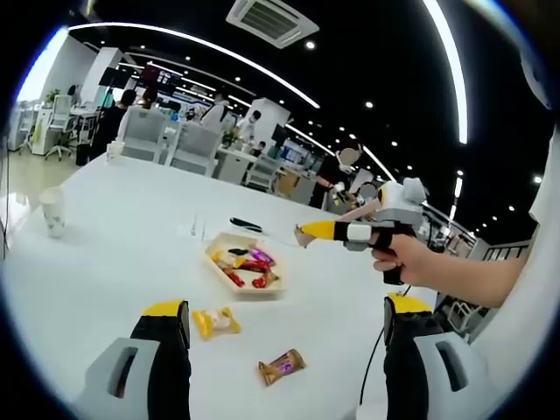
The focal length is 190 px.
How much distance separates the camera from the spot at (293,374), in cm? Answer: 21.2 centimetres
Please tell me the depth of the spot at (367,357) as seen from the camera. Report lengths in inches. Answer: 11.1 inches
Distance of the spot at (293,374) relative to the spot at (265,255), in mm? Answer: 312 millimetres
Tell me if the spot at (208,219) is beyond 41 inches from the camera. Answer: nope
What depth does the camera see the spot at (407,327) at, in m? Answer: 0.062 metres
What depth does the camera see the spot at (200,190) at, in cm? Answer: 73.8 centimetres
